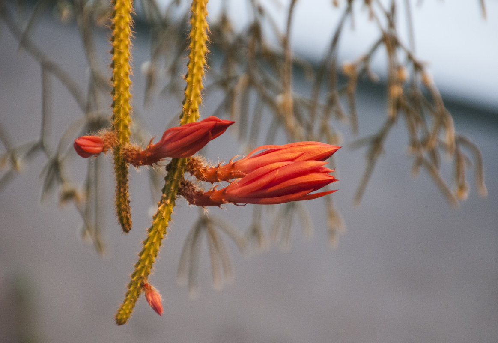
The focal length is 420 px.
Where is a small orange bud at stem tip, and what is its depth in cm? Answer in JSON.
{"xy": [153, 298], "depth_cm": 20.1}
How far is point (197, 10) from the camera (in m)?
0.216
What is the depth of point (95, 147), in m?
0.198
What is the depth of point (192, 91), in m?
0.206
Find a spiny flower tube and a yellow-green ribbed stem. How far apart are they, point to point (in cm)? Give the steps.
Spiny flower tube: at (262, 161), depth ≈ 19.6 cm
Yellow-green ribbed stem: at (151, 240), depth ≈ 20.1 cm
Gap in the image plane ≈ 6.5 cm
Depth gap = 20.1 − 19.6 = 0.5 cm
Straight-line distance = √(gap in the image plane² + depth gap²) = √(6.5² + 0.5²) = 6.5 cm
